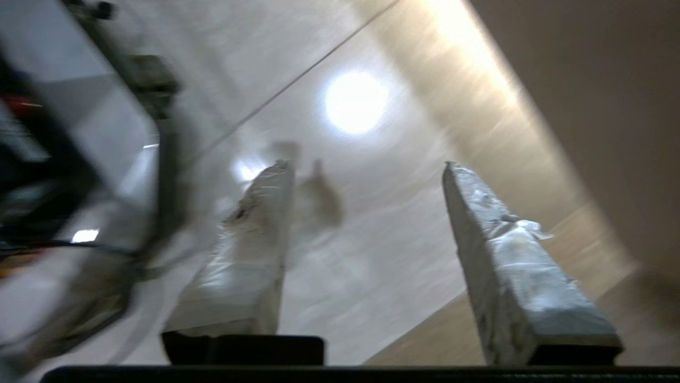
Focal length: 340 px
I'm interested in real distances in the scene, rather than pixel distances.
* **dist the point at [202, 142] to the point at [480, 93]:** 53.2 cm
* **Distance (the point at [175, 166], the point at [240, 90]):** 22.3 cm
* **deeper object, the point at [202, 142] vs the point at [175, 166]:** The point at [202, 142]
